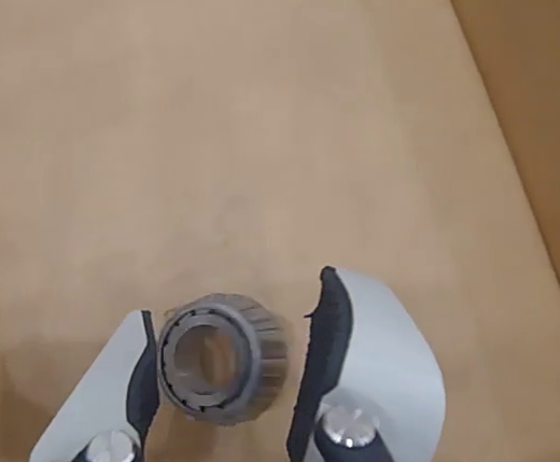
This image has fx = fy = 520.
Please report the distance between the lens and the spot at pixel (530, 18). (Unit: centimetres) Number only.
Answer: 16.7
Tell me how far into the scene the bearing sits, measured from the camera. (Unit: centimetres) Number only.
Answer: 12.6
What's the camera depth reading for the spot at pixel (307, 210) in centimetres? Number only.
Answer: 17.0
